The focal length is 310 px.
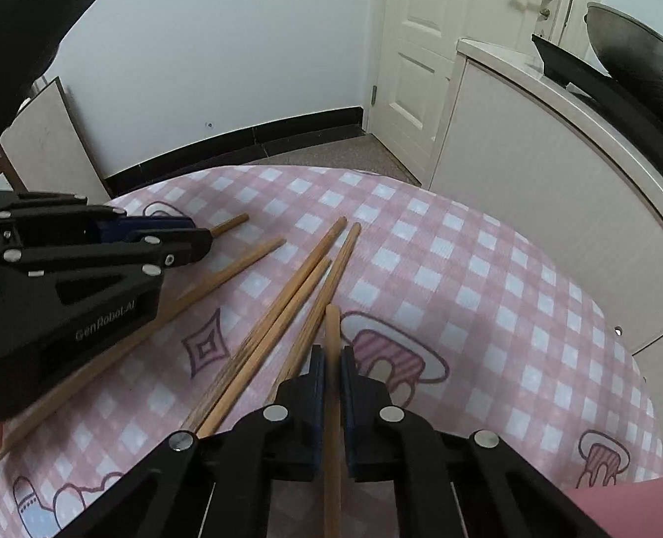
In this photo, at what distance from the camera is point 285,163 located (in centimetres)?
131.4

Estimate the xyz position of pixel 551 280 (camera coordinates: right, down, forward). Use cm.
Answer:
(13.4, 0.6, 15.2)

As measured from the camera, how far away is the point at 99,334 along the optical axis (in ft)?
0.204

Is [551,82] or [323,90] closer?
[551,82]

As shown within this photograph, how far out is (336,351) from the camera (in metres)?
0.122

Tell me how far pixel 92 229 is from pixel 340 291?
124 millimetres

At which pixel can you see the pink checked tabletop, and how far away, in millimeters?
(479, 273), 152 millimeters

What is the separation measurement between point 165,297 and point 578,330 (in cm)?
22.9

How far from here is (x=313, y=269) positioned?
5.87 inches

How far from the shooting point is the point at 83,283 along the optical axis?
0.209 feet

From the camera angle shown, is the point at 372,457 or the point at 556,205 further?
the point at 556,205

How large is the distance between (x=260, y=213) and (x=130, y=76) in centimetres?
127.7

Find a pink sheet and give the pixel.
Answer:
[651,510]

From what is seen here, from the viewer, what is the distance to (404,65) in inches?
40.75

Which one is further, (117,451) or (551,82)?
(551,82)

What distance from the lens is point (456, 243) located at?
0.163 meters

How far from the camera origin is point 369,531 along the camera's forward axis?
0.083 m

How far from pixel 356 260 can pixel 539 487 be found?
0.129m

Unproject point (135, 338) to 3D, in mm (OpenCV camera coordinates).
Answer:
(-94, 33, 123)
